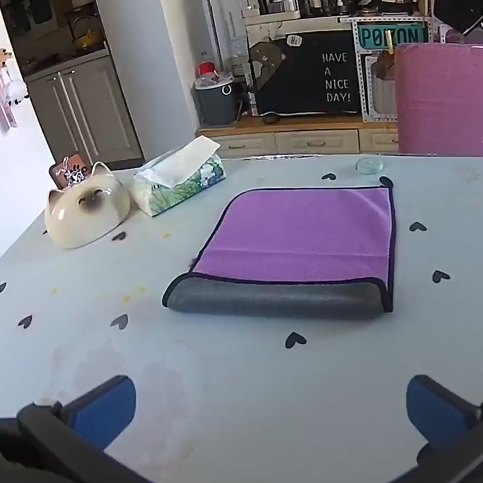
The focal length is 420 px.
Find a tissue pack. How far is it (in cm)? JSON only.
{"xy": [179, 174], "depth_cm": 77.6}
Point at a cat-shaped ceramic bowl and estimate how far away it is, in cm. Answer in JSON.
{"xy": [91, 208], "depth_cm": 72.2}
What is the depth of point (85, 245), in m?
0.748
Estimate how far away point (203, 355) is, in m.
0.505
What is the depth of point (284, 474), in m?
0.375
